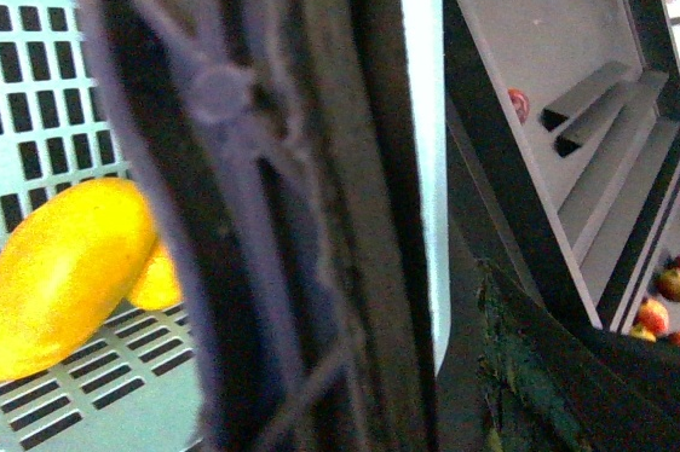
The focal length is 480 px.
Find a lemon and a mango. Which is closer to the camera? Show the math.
Lemon: at (162, 277), depth ≈ 27.0 cm
Mango: at (62, 289), depth ≈ 23.0 cm
Comparison: 23.0 < 27.0
Closer: mango
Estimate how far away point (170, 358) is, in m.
0.27
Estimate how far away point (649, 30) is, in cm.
115.8
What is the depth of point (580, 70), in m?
0.98
